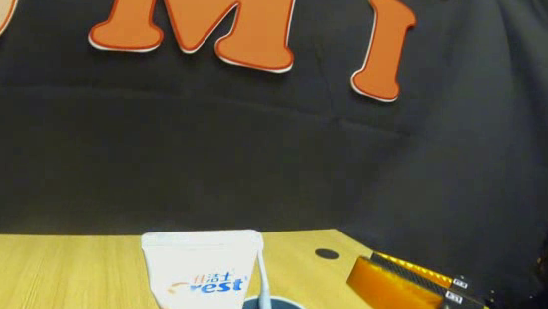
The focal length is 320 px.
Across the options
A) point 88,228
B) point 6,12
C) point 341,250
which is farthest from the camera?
point 341,250

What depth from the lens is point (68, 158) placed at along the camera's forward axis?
432 millimetres

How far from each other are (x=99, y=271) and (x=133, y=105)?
1.005 ft

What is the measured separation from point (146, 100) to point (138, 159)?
113mm

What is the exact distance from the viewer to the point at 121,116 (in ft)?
1.509

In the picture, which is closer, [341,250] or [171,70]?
[171,70]

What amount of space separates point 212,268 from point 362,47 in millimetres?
652

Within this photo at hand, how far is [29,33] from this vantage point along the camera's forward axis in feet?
1.135

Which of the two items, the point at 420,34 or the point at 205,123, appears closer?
the point at 205,123

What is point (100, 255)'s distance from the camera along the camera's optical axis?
44.8 cm

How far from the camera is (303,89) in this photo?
0.603m

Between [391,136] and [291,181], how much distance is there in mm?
271

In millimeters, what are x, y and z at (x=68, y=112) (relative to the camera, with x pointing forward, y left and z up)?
(413, 308, 87)

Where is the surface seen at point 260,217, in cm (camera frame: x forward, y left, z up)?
(64.2, 2.6, -14.5)

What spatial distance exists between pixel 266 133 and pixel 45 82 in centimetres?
39.6

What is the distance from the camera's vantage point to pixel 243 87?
21.55 inches

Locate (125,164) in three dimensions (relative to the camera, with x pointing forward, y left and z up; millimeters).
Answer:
(483, 243, -13)

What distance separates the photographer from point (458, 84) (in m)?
0.671

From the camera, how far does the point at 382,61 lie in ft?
2.176

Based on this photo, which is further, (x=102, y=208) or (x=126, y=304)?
(x=102, y=208)

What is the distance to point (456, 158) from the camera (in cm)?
68.0

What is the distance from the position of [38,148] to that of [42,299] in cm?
26.8

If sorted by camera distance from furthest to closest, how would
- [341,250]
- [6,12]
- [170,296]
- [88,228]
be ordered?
[341,250] > [88,228] > [6,12] > [170,296]
